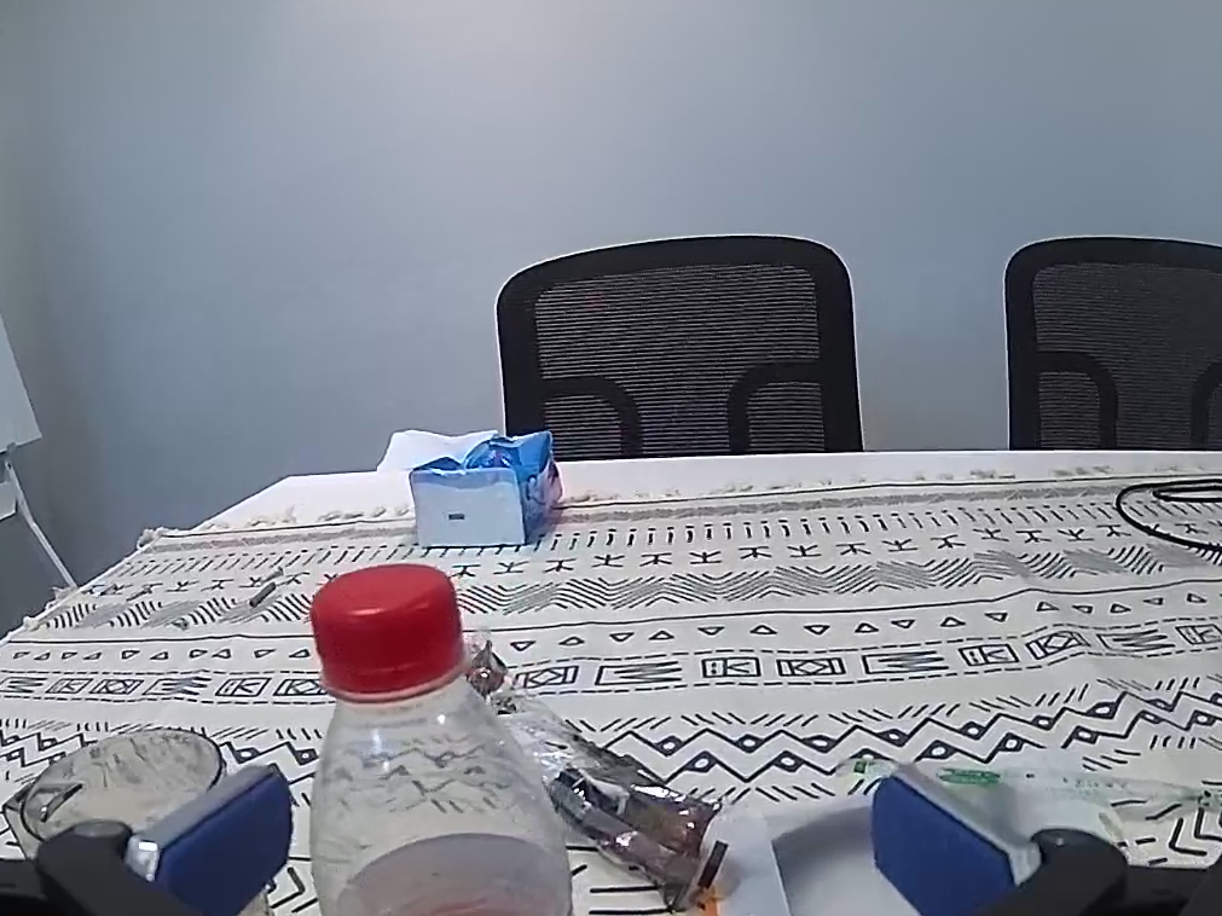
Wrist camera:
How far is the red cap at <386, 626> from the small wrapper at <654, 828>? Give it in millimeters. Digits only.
200
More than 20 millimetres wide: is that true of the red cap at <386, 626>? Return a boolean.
True
